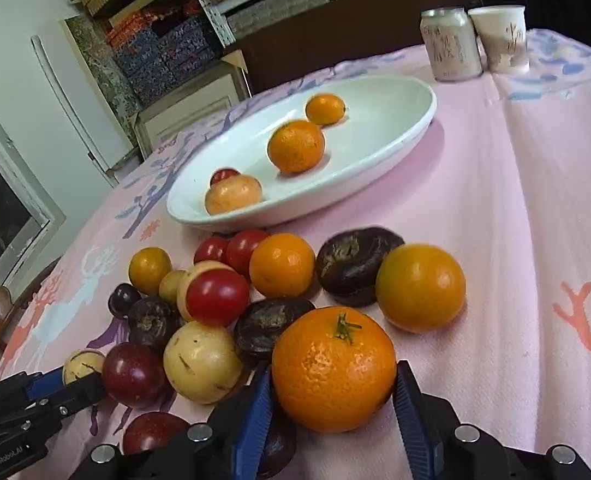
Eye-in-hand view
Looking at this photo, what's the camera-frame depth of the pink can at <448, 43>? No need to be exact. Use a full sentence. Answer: The estimated depth of the pink can at <448, 43> from the camera is 31 centimeters.
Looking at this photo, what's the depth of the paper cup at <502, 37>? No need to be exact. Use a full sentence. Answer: The estimated depth of the paper cup at <502, 37> from the camera is 28 centimeters.
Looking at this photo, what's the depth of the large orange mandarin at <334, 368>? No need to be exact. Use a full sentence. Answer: The estimated depth of the large orange mandarin at <334, 368> from the camera is 10 centimeters.
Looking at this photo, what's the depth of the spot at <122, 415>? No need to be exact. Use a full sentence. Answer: The estimated depth of the spot at <122, 415> from the camera is 18 centimeters.
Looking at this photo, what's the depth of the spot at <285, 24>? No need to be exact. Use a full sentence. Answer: The estimated depth of the spot at <285, 24> from the camera is 103 centimeters.
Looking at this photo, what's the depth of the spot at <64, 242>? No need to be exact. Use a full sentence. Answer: The estimated depth of the spot at <64, 242> from the camera is 117 centimeters.
